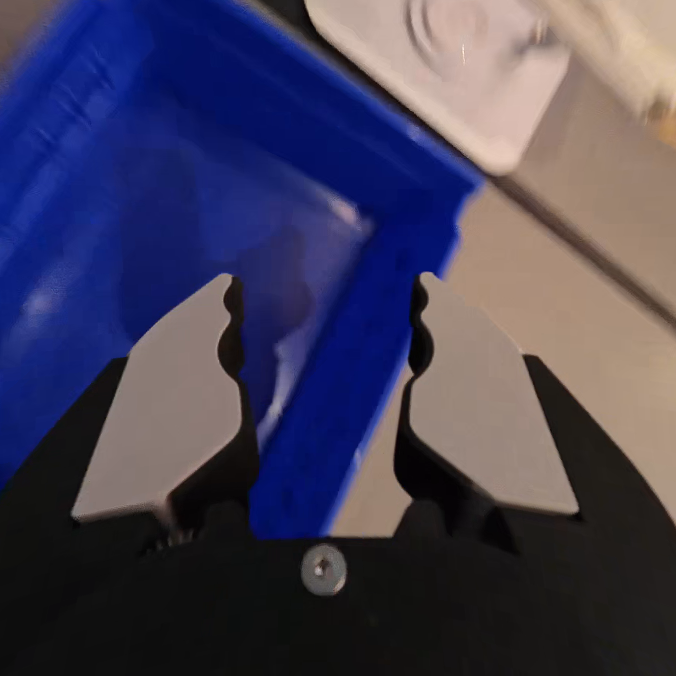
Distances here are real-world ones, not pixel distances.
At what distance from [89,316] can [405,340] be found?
0.657 ft

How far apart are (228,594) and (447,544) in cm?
2.9

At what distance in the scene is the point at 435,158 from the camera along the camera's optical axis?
0.677 ft

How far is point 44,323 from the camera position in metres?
0.239

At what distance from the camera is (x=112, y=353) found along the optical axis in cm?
25.3

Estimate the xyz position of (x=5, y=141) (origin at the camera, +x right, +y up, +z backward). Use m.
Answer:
(-0.143, 0.086, -0.156)

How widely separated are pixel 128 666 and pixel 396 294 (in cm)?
20.9

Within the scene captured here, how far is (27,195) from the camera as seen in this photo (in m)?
0.185

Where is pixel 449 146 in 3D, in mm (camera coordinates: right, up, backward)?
(96, 167, -320)

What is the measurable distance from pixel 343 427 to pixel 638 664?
0.569ft

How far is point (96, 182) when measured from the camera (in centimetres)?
23.8

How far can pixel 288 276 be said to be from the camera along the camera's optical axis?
284 mm

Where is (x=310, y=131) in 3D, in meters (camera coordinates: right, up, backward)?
(-0.017, 0.129, -0.228)

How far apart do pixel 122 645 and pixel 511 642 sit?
0.044 m

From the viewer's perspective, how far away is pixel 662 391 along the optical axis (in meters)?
0.412

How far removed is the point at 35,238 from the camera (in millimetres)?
229

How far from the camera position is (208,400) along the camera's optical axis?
3.19 inches
